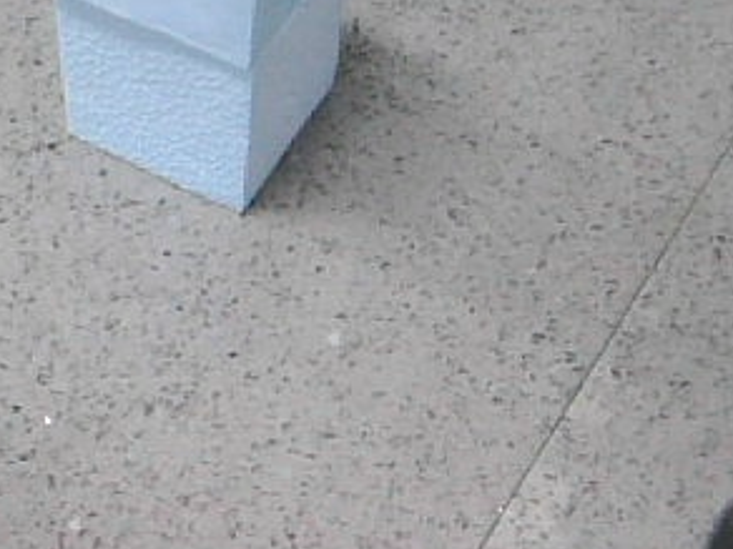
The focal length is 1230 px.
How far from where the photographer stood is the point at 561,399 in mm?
336

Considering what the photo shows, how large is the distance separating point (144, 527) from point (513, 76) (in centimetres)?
19.3

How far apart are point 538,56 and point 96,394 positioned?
18.6cm

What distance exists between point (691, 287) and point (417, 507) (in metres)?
0.110

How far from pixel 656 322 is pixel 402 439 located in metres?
0.084

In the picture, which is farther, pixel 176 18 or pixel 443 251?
pixel 443 251

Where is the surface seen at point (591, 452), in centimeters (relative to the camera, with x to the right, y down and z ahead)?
(5.8, 4.7, 32.9)

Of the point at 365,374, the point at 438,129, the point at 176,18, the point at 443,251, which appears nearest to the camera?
the point at 176,18

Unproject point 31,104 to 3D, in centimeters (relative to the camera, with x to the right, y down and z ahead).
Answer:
(-10.1, -5.2, 37.0)

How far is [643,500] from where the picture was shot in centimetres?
32.2

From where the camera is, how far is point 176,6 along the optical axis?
30.5cm

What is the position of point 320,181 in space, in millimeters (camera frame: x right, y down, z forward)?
(-14, -27, 368)

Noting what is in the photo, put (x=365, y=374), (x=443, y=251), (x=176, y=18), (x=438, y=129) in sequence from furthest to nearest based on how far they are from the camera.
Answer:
(x=438, y=129)
(x=443, y=251)
(x=365, y=374)
(x=176, y=18)

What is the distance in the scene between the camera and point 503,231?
36.7 centimetres

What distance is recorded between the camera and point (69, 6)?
32.3 cm

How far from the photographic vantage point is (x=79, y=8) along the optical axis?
1.055 ft

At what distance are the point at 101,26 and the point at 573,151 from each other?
5.91 inches

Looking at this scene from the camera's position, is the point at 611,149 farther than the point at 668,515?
Yes

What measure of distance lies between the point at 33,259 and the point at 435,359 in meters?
0.114

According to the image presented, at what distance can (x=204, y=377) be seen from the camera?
0.324 meters

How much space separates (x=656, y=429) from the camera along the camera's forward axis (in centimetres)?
33.6

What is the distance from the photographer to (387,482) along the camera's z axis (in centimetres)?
31.4
